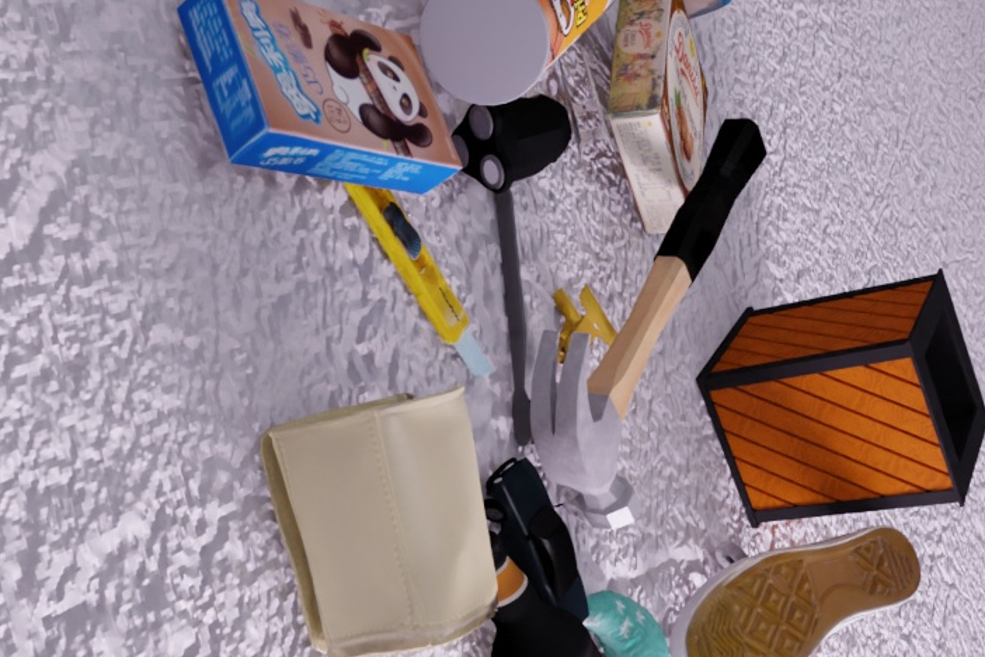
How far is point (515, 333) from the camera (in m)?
0.802
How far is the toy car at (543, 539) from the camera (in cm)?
76.2
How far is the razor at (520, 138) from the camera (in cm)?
82.0
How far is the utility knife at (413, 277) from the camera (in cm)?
73.1
